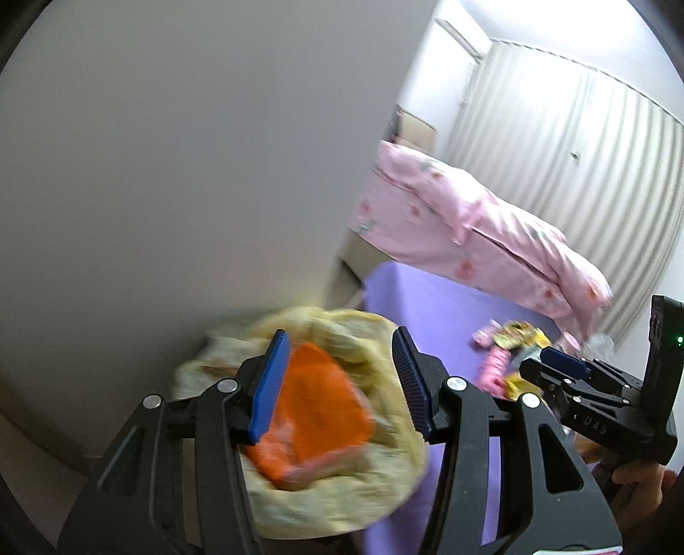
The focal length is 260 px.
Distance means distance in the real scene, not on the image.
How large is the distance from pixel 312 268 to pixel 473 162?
115.14 inches

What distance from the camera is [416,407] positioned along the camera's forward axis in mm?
79

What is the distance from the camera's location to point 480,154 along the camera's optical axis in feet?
7.818

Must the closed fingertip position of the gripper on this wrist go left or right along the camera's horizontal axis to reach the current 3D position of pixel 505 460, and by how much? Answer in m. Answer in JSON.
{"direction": "right", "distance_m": 0.052}

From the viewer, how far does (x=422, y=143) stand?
93.27 inches

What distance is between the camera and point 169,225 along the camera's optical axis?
0.170 m

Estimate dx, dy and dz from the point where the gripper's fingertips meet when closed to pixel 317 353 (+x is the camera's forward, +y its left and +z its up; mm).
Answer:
(142, 23, -52)

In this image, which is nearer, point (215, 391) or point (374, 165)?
point (215, 391)

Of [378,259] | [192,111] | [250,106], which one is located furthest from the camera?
[378,259]

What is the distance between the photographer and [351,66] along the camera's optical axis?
0.164 metres

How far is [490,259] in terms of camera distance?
77.2cm

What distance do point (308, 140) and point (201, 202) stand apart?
0.098 m

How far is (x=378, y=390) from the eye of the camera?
238 mm

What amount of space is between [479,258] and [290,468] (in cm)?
84.7

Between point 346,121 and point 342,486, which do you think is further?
point 346,121

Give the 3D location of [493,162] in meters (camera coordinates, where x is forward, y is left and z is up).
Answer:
(2.279, -1.633, 1.182)

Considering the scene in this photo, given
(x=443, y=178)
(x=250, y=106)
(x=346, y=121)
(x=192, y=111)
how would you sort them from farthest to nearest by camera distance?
(x=443, y=178) > (x=346, y=121) > (x=250, y=106) > (x=192, y=111)

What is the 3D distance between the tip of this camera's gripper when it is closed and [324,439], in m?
0.118

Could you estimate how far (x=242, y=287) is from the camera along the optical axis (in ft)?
0.818

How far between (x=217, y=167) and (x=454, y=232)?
30.98 inches

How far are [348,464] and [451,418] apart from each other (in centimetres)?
14.0

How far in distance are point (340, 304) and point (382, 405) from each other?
965mm

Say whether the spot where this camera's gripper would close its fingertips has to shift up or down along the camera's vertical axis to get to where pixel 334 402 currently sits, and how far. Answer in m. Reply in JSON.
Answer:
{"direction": "down", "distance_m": 0.082}

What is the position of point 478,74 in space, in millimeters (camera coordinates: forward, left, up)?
(2133, -1654, 2380)

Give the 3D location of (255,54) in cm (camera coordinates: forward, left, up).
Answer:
(12.5, 5.8, 14.9)

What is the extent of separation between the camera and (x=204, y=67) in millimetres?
114

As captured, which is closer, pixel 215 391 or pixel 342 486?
pixel 215 391
